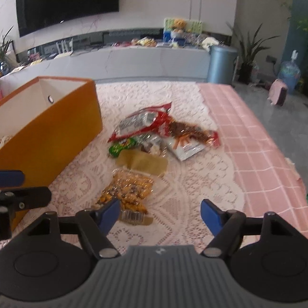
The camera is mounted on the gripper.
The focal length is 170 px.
**Question:** The pink checked cloth at <254, 142> farther than the nut bag at <128, 190> by? Reply in plain English.
**Answer:** Measured from the camera, the pink checked cloth at <254, 142> sits behind the nut bag at <128, 190> by 107 millimetres.

**Question:** So how far away from us is the spot at <170, 168> in this picture? Reply in plain English.
**Answer:** The z-distance from the camera to the spot at <170, 168> is 292 millimetres.

**Question:** What's the depth of the box at <45, 140> in this frame? Reply in plain English.
**Answer:** The scene depth at the box at <45, 140> is 234 millimetres.

**Question:** Can you see whether the spot at <148, 13> or the white packet at <185, 147> is farther from the camera? Reply in plain English.
**Answer:** As for the spot at <148, 13> and the white packet at <185, 147>, the farther away is the spot at <148, 13>.

**Question:** How far are the pink checked cloth at <254, 142> and the white packet at <185, 147> from each other? Reply in plain English.
**Answer:** The actual distance between the pink checked cloth at <254, 142> and the white packet at <185, 147> is close to 164 millimetres.

**Question:** Let me know how far beyond the spot at <192, 217> the spot at <289, 61> sits along the viewing direction. Reply in plain English.
**Answer:** Relative to the camera, the spot at <289, 61> is deeper than the spot at <192, 217> by 1238 millimetres.

**Question:** The spot at <261, 172> closer than 100 millimetres to the lens?
**Answer:** no

**Question:** How far does the spot at <38, 99> lie from the point of view of this shot? Reply in plain English.
**Answer:** The camera is separated from the spot at <38, 99> by 379 millimetres.

